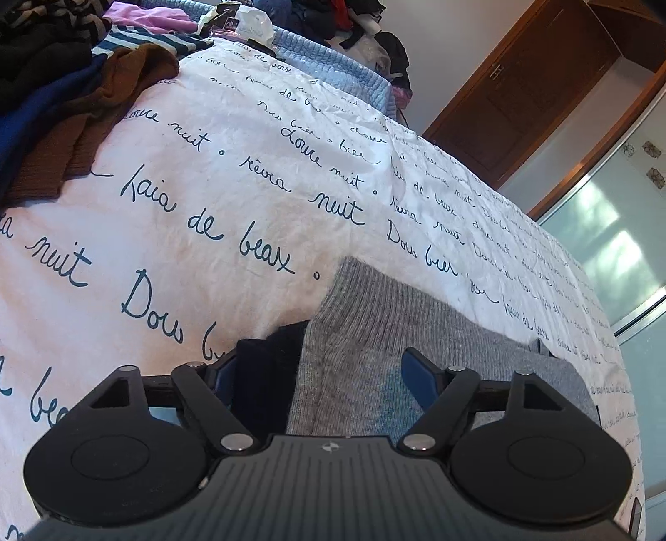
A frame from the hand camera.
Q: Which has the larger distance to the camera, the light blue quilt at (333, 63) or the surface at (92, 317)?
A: The light blue quilt at (333, 63).
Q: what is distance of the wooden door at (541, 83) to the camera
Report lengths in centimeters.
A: About 167 cm.
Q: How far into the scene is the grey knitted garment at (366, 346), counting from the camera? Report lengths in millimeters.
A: About 171 mm.
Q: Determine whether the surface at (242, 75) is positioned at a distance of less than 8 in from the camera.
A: No.
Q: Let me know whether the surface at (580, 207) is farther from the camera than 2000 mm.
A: No.
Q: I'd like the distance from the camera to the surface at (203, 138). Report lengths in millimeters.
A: About 205 mm.
